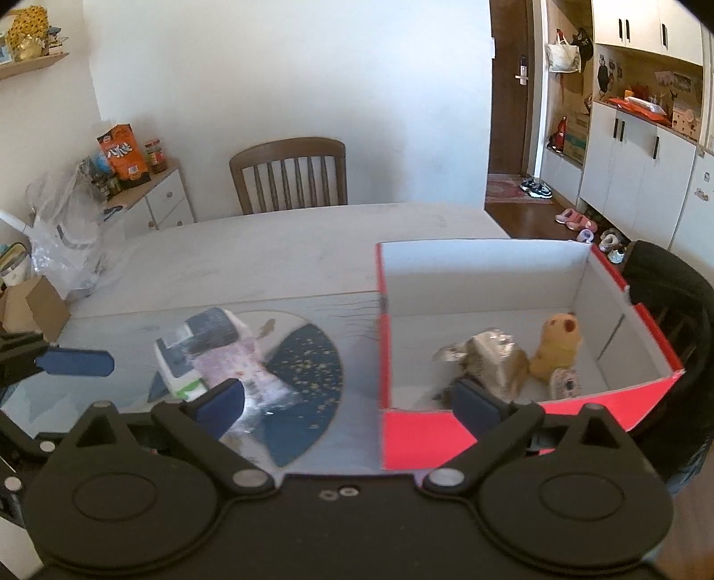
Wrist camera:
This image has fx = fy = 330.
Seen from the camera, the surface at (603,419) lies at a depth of 7 cm.
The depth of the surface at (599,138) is 163 cm.
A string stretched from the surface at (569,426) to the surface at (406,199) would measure 137 cm.
